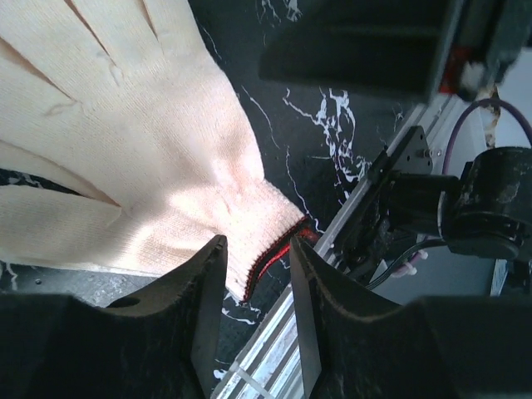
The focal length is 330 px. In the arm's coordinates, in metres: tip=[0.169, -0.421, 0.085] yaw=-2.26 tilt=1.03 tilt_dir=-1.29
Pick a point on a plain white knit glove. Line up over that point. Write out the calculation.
Plain white knit glove: pixel (120, 111)
Going straight down, the gripper lands at: (196, 228)
Error right in the image ≈ -0.040 m
Error up in the image ≈ 0.061 m
Image right, in the arm's axes = (cos(yaw), sin(yaw)) = (cos(-2.26), sin(-2.26)) = (-0.636, -0.772)
Image up, in the arm's axes = (-sin(yaw), cos(yaw)) = (0.772, -0.636)
Move = error right × image right + error up × image up = -0.040 × (-0.636, -0.772) + 0.061 × (0.772, -0.636) = (0.073, -0.008) m
Goal = tip + move = (0.169, -0.421) + (0.073, -0.008) = (0.242, -0.429) m
Length of the move = √(0.073² + (-0.008)²) = 0.073 m
Lined up before the move (within 0.02 m)? 0.073 ≥ 0.02, so no
